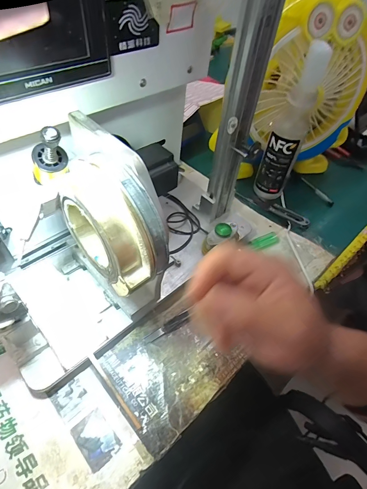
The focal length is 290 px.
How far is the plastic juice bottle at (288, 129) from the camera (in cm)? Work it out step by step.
Endpoints: (326, 42), (259, 197)
Real span ≈ 25.7 cm
Apparent span = √((326 − 259)² + (197 − 42)²) = 169 px
Distance = focal length × real span / apparent span = 290 × 25.7 / 169 = 44.1 cm
